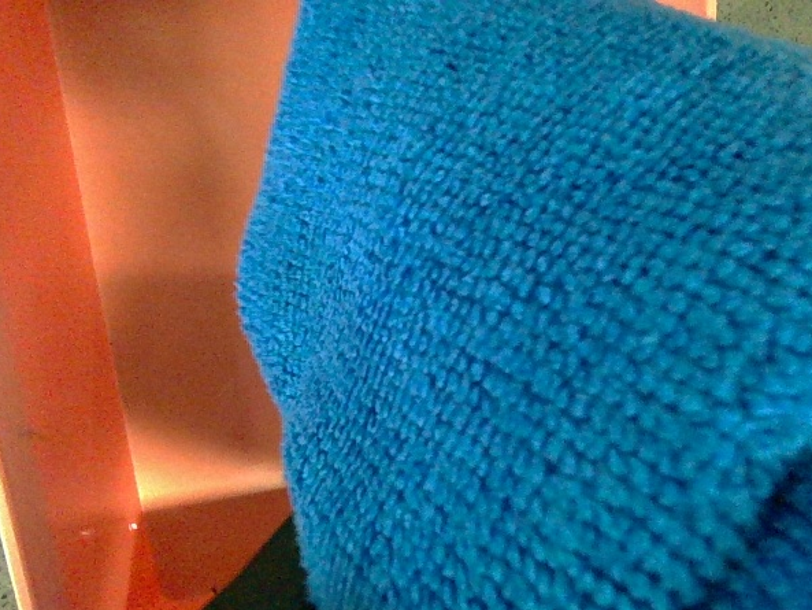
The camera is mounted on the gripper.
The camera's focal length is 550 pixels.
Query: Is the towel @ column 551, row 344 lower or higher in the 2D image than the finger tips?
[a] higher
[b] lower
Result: [a]
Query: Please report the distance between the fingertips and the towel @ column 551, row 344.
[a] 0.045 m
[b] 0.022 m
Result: [a]
